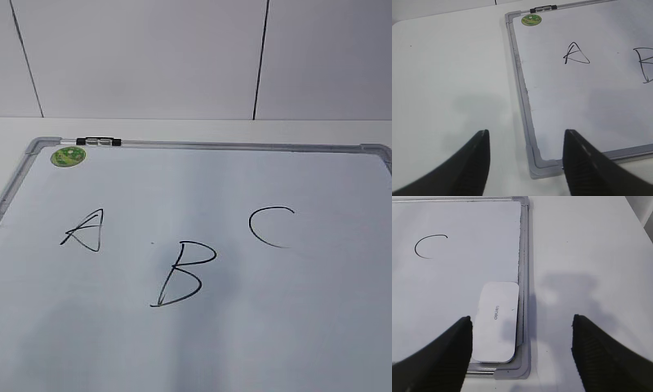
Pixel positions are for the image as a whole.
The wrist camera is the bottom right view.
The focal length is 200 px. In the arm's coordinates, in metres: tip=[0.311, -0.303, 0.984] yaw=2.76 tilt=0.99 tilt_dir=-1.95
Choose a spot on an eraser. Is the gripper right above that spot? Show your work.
Eraser: at (495, 322)
Going straight down, the gripper lands at: (519, 374)
Gap right in the picture ≈ -0.033 m
Gap up in the picture ≈ 0.066 m
Picture right, in the arm's axes = (cos(yaw), sin(yaw)) = (cos(2.76), sin(2.76)) = (-0.928, 0.372)
Picture up, in the arm's axes = (-sin(yaw), cos(yaw)) = (-0.372, -0.928)
Move = gap right * picture right + gap up * picture up = -0.033 * (-0.928, 0.372) + 0.066 * (-0.372, -0.928) = (0.006, -0.074) m
Target = tip + move = (0.311, -0.303) + (0.006, -0.074) = (0.317, -0.377) m
Length of the move = sqrt(0.006^2 + (-0.074)^2) = 0.074 m
Lined up (within 0.02 m)? 0.074 >= 0.02, so no
